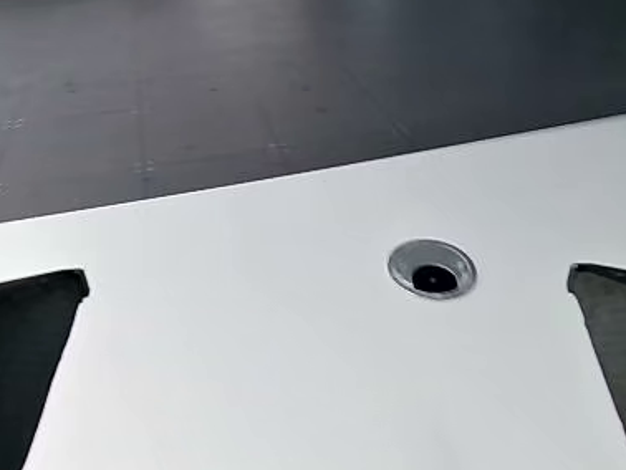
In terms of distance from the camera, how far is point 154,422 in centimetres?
27.0

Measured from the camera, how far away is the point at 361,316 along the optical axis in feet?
1.05

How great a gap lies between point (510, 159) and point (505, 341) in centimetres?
21.1

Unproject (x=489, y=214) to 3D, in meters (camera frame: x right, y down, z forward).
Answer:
(0.142, -0.017, 0.394)

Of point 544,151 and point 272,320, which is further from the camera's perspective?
point 544,151

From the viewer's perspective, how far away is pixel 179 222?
394 millimetres

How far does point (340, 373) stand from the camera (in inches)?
11.26

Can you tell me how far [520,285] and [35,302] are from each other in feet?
1.01

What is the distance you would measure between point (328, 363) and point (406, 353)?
48 millimetres

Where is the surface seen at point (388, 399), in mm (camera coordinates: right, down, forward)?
(42, 92, 270)

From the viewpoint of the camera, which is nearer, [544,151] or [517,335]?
[517,335]

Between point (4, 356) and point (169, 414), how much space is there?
20.8cm

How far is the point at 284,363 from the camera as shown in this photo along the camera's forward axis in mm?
294

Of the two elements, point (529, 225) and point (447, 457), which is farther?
point (529, 225)

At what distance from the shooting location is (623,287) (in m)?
0.08

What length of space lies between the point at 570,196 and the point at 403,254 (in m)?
0.16

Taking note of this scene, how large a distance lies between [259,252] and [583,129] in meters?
0.34

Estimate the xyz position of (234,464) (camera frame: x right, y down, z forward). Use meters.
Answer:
(-0.039, 0.114, 0.247)

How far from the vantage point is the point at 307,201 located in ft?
1.35

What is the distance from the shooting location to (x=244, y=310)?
1.074 feet

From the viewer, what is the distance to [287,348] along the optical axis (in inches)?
11.91
